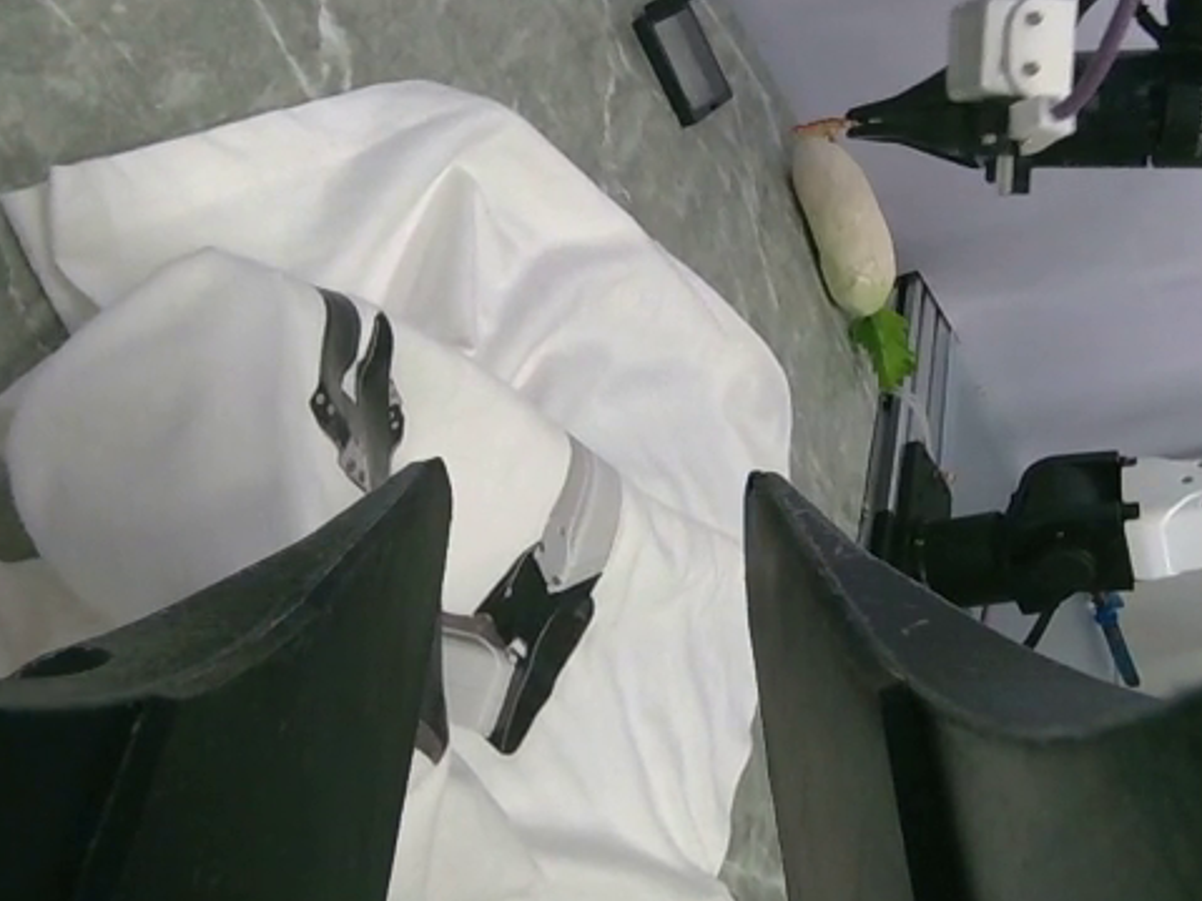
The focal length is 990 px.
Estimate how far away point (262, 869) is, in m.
0.079
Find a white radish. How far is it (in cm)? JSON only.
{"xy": [846, 222], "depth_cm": 68.1}
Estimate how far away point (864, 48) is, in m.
0.758
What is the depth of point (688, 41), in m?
0.611
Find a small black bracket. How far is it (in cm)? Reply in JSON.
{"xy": [668, 26], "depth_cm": 59.5}
